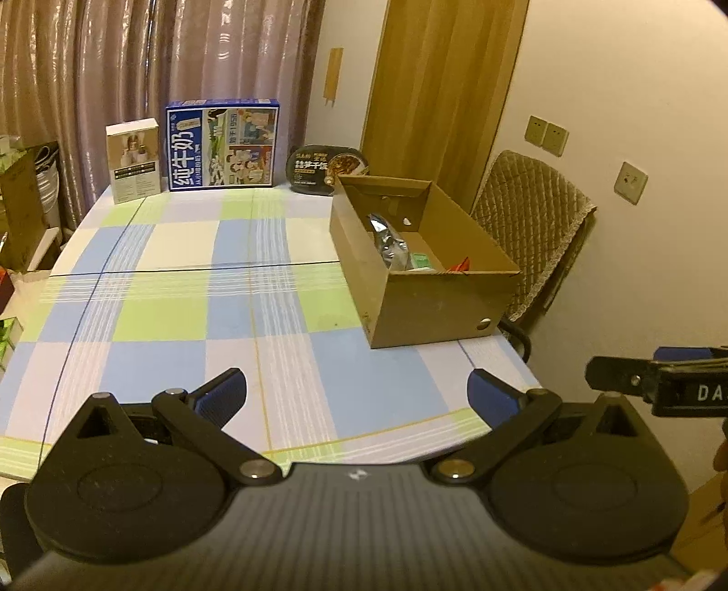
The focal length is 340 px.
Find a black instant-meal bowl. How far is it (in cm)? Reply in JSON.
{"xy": [326, 168], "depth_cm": 82.2}
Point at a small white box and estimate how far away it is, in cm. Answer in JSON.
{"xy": [134, 159], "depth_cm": 64.1}
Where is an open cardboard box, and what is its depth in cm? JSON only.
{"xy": [437, 300], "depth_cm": 43.7}
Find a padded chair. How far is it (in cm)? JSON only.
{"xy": [533, 227], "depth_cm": 90.7}
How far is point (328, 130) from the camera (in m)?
1.267
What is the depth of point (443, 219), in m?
0.660
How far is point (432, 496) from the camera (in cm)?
5.2
